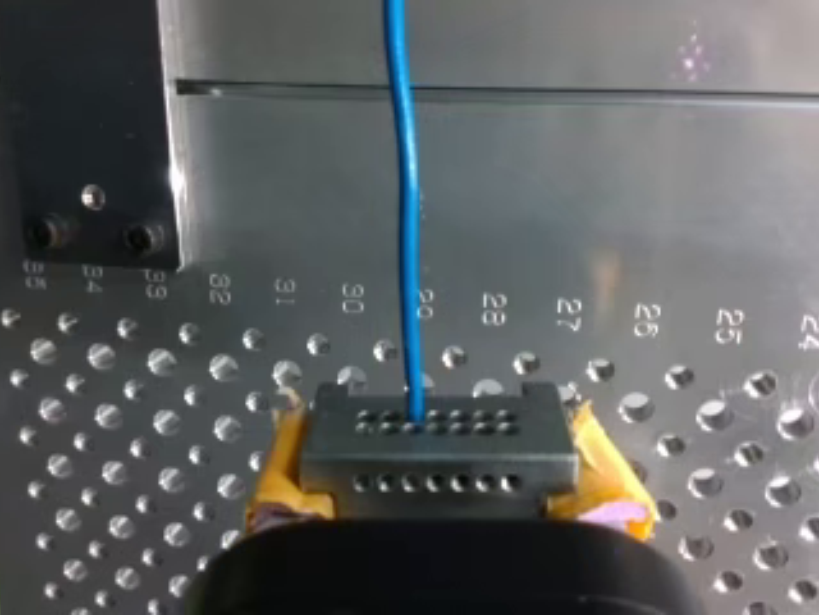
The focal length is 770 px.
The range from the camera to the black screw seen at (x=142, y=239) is 0.22 meters.
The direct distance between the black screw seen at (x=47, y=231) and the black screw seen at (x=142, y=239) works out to 0.03 meters.
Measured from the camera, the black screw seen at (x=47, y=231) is 0.22 meters away.
